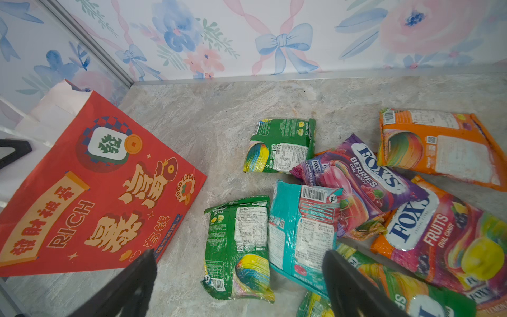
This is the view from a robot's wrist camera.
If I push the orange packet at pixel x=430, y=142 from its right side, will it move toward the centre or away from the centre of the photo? toward the centre
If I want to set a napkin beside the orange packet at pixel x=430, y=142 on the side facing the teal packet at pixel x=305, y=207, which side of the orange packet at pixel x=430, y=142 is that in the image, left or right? left
